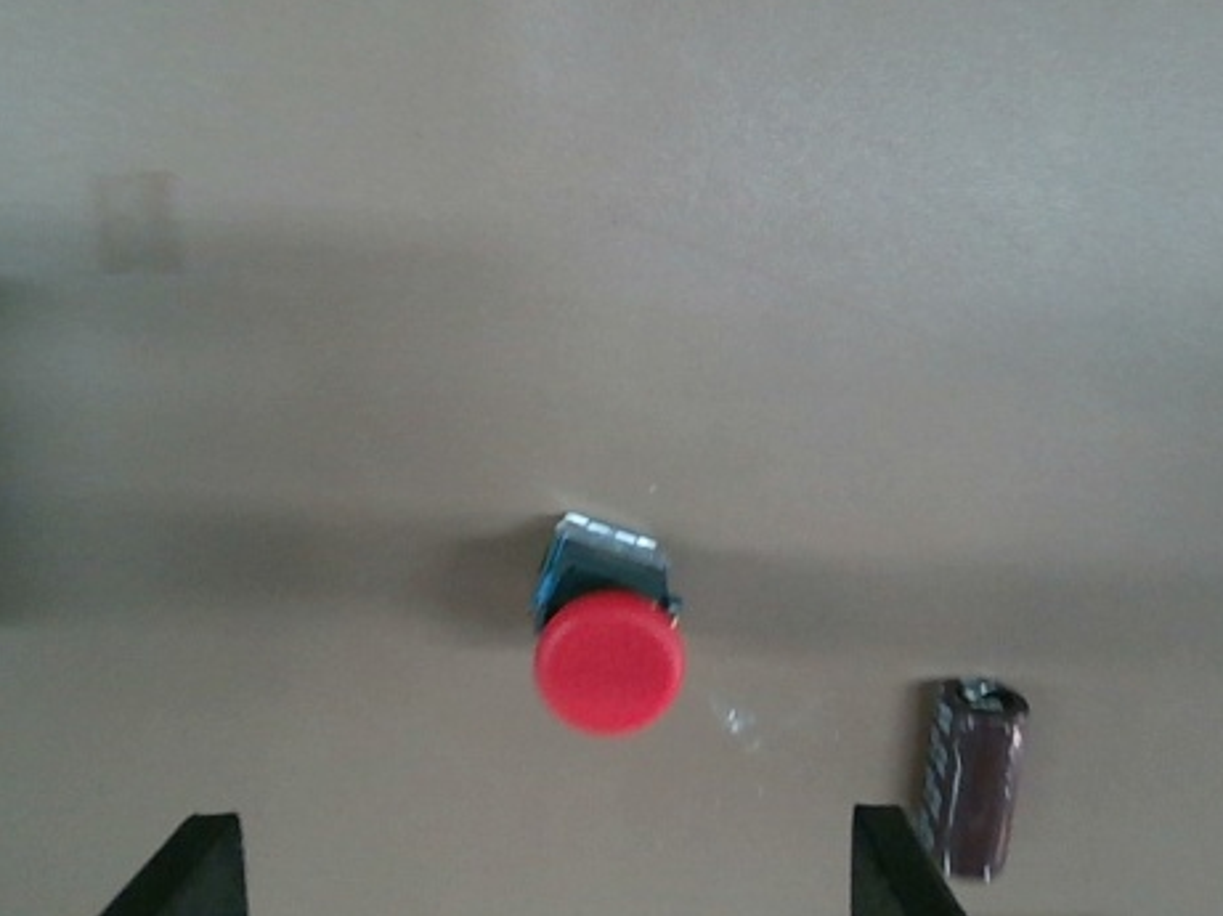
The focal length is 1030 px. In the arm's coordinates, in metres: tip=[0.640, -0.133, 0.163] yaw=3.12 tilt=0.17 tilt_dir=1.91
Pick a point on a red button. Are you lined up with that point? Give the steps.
Red button: pixel (614, 657)
Going straight down, the gripper lands at: (554, 517)
Error right in the image ≈ 0.015 m
Error up in the image ≈ -0.014 m
Image right, in the arm's axes = (cos(yaw), sin(yaw)) = (cos(3.12), sin(3.12)) = (-1.000, 0.022)
Image up, in the arm's axes = (-sin(yaw), cos(yaw)) = (-0.022, -1.000)
Move = error right * image right + error up * image up = 0.015 * (-1.000, 0.022) + (-0.014) * (-0.022, -1.000) = (-0.015, 0.014) m
Target = tip + move = (0.640, -0.133) + (-0.015, 0.014) = (0.625, -0.119) m
Length of the move = sqrt((-0.015)^2 + 0.014^2) = 0.021 m
Lined up (within 0.02 m)? 0.021 >= 0.02, so no
